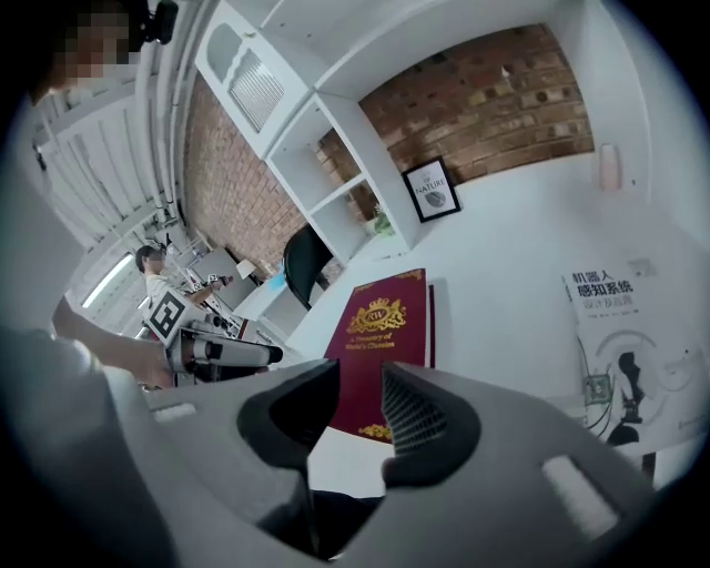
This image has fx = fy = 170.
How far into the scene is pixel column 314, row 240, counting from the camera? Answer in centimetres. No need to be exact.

62

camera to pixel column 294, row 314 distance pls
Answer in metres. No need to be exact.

1.10

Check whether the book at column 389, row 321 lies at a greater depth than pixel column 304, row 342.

No

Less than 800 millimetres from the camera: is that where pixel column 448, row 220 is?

Yes

